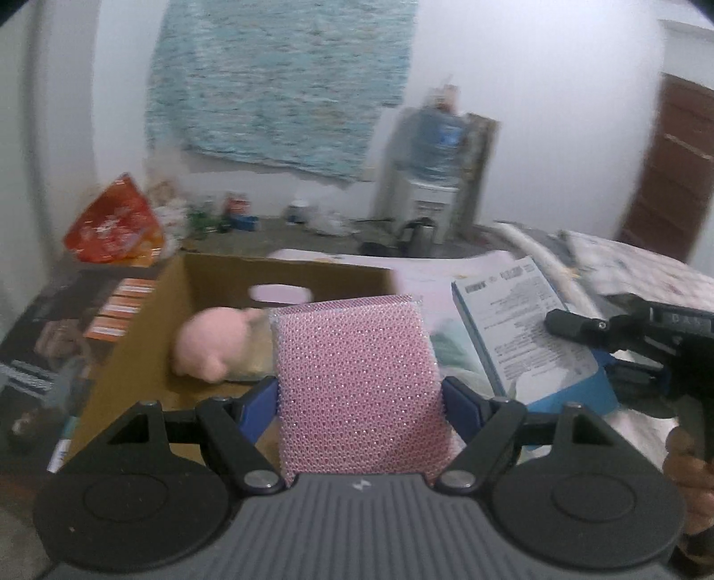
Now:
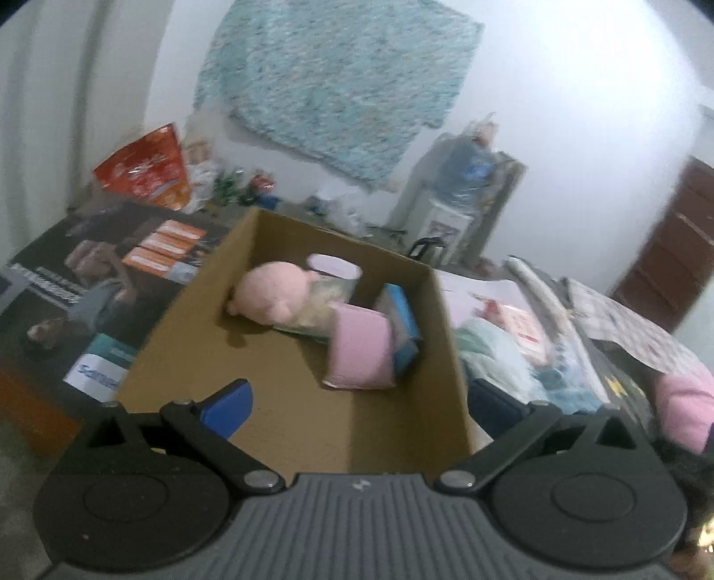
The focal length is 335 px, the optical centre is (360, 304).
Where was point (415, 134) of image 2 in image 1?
[376, 118]
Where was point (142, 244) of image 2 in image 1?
[101, 312]
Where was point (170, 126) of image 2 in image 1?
[125, 176]
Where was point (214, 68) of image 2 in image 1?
[158, 106]
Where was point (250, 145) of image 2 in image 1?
[213, 172]
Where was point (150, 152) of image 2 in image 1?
[113, 206]
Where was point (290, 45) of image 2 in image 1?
[226, 62]
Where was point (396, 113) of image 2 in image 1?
[351, 101]
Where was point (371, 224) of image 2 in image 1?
[355, 219]
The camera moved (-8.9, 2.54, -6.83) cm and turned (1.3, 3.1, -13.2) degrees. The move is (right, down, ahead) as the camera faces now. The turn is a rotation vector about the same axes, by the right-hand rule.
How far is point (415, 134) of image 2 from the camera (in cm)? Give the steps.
In image 1: (376, 118)
Lens distortion: too large to triangulate
Depth ≈ 168.3 cm
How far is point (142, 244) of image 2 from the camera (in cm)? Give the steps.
In image 1: (101, 312)
Lens distortion: too large to triangulate
Depth ≈ 53.0 cm
